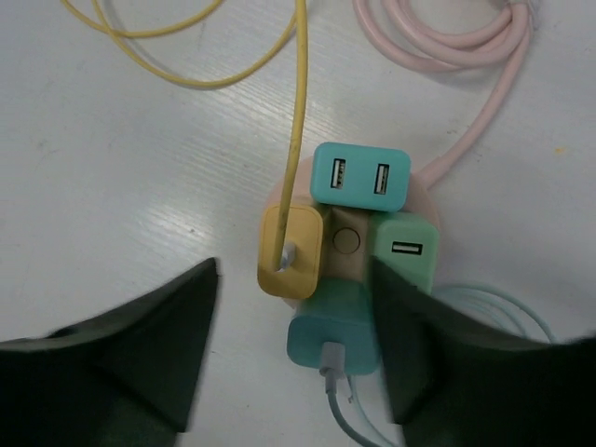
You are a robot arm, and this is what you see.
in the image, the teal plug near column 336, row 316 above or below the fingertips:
below
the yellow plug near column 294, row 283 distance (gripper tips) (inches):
0.6
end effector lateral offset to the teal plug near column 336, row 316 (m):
right: 0.020
